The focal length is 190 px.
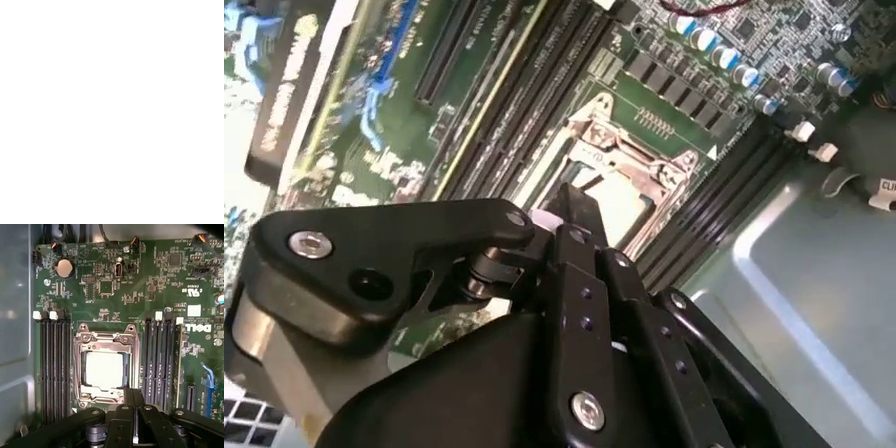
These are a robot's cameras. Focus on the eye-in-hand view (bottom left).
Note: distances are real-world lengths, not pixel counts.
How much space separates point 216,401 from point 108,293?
0.514 ft

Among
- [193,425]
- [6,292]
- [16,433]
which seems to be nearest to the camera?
[193,425]

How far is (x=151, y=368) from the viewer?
0.204 metres

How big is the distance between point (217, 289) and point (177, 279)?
0.042 m

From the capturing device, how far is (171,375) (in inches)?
7.87

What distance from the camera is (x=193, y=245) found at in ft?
0.617

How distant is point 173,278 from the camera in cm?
19.4

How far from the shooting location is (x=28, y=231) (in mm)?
213

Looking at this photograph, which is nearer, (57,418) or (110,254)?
(110,254)

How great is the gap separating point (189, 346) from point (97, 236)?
0.166 meters

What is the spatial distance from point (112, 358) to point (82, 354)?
3.5cm

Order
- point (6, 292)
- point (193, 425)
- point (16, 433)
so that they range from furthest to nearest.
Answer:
point (16, 433)
point (6, 292)
point (193, 425)

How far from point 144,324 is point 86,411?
115mm

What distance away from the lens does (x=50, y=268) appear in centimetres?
21.9

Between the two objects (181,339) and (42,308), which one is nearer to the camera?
(181,339)

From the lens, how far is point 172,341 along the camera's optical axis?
19.5 cm

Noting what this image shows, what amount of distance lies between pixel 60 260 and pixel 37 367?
131 mm

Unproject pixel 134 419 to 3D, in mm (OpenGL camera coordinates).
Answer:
(14, -51, -111)

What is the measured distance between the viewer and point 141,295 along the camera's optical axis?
0.658ft

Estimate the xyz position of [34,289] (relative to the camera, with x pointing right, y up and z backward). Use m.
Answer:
(-0.093, 0.056, -0.223)

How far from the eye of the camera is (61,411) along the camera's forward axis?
235 millimetres

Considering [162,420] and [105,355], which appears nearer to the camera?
[162,420]

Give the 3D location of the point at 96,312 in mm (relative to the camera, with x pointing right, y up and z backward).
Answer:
(-17, 27, -211)
